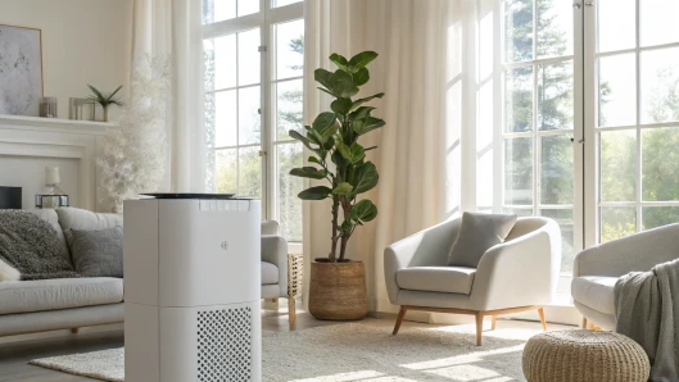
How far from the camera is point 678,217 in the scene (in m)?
5.09

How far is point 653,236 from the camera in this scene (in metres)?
4.56

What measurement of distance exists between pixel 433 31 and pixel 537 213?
4.73ft

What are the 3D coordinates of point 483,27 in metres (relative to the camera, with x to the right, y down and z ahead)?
(0.99, -1.12, 5.95)

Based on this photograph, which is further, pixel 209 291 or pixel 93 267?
pixel 93 267

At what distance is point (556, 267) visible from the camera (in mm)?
5044

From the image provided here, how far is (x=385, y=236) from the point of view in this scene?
6.22m

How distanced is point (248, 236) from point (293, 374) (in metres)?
1.61

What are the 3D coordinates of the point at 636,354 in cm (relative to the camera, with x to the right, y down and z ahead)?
(117, 65, 338)

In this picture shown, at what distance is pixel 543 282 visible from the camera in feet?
16.2

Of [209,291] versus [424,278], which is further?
[424,278]

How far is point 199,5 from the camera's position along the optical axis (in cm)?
802

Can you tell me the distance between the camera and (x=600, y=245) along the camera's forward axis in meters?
4.64

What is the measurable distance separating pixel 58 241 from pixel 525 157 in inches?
120

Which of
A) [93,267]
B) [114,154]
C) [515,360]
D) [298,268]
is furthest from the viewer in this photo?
[114,154]

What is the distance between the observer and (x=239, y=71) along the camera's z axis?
26.2 feet

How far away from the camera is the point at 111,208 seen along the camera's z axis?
25.5ft

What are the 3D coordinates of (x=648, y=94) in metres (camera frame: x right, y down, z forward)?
(1.89, -0.59, 5.25)

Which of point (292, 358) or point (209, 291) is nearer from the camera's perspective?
point (209, 291)

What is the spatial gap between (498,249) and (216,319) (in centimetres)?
253

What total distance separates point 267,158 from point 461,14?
247cm

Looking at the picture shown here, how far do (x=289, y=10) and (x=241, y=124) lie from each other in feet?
3.77

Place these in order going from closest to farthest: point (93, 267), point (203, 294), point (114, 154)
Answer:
point (203, 294)
point (93, 267)
point (114, 154)
